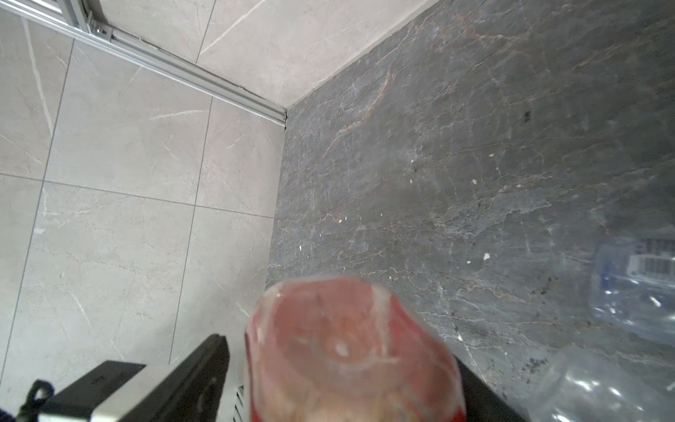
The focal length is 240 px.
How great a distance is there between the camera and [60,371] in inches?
17.64

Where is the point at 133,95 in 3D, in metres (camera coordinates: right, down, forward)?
(-0.408, -0.234, 0.511)

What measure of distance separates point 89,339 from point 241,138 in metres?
0.518

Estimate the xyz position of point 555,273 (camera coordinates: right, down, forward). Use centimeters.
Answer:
(18.0, 4.5, 18.2)

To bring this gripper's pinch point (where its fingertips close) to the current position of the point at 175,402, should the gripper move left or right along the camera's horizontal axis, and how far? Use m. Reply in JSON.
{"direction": "left", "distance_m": 0.036}

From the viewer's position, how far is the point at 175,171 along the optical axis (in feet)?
1.823

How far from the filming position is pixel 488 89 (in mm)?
238

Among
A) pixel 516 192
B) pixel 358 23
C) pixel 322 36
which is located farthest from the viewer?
pixel 322 36

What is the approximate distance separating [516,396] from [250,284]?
0.587 meters

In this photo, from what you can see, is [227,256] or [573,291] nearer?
[573,291]

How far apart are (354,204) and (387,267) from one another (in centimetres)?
10.8

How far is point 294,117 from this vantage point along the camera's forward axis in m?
0.595

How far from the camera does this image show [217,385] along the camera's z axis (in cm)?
7.6

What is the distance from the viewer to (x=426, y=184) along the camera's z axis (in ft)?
0.912

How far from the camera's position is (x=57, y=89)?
44.6 cm

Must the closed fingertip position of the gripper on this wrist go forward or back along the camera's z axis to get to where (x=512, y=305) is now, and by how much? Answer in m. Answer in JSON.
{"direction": "forward", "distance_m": 0.105}

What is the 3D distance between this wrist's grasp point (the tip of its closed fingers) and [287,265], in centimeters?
43.9

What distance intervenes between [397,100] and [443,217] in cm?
17.4

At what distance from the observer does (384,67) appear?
0.363 metres

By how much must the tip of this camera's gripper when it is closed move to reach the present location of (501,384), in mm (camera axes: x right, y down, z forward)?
(151, 86, 104)

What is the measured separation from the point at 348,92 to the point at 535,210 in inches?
13.05

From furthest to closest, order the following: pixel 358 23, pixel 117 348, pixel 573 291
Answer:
pixel 117 348 > pixel 358 23 > pixel 573 291

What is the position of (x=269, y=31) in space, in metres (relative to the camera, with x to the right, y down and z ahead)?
(-0.097, -0.304, 0.427)

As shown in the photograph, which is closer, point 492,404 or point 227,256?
point 492,404

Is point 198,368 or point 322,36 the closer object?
point 198,368

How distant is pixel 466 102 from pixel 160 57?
0.615 meters

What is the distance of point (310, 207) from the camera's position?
18.79 inches
